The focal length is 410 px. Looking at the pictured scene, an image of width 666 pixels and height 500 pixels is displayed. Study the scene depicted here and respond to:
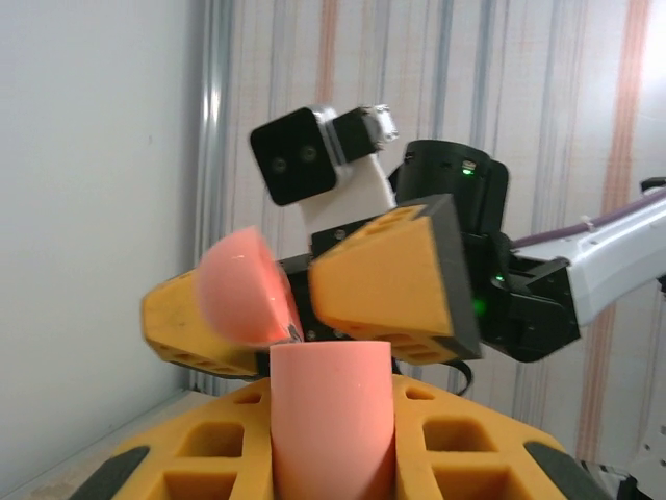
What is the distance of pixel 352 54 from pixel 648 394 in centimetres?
79.9

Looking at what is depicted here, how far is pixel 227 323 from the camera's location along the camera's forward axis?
0.089m

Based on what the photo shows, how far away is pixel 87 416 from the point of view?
0.735 meters

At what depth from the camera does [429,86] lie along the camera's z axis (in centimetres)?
75.7

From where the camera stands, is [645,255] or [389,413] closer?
[389,413]

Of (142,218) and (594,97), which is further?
(142,218)

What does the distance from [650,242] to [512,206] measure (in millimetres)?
427

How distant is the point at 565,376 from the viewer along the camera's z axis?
2.293 feet

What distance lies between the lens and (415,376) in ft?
2.570

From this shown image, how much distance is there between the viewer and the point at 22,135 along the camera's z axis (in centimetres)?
57.7

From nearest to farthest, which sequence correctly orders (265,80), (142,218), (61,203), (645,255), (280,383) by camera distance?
(280,383) → (645,255) → (61,203) → (142,218) → (265,80)

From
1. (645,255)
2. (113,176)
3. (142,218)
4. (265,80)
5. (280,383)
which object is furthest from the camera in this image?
(265,80)

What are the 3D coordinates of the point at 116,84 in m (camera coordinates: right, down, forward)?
(-0.378, -0.288, 0.714)

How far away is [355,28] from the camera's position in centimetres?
79.5

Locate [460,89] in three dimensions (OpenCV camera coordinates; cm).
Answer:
(24.1, -29.0, 74.0)

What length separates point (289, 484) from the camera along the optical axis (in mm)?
61

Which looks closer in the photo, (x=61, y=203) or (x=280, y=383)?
(x=280, y=383)

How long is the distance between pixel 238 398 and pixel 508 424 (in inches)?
1.92

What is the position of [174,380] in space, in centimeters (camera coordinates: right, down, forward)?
(-36.5, 31.4, 95.3)

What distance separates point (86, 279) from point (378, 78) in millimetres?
651

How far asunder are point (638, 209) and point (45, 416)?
2.788 feet

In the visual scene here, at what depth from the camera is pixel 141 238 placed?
2.663 ft

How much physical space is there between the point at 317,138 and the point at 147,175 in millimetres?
721
